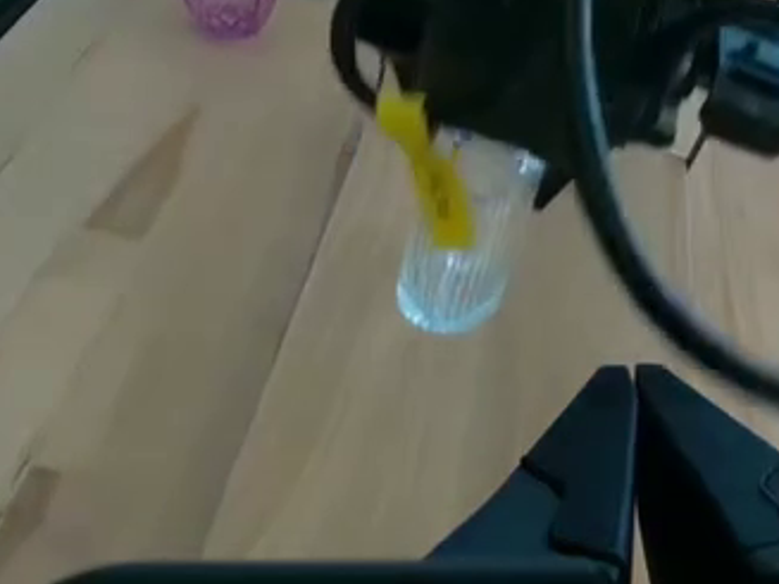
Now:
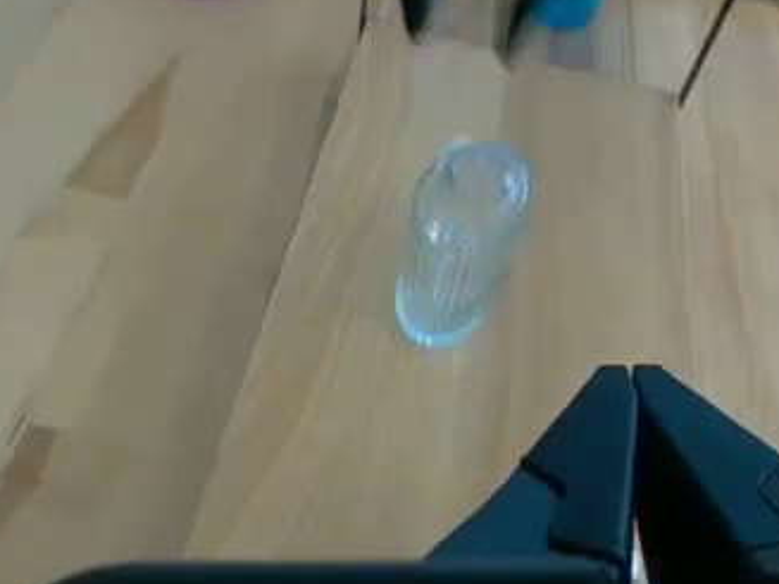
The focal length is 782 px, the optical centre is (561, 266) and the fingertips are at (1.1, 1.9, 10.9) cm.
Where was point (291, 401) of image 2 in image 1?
[299, 446]
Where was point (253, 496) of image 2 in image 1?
[260, 538]
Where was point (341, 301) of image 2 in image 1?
[353, 346]
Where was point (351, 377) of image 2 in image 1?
[358, 423]
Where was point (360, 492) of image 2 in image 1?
[366, 531]
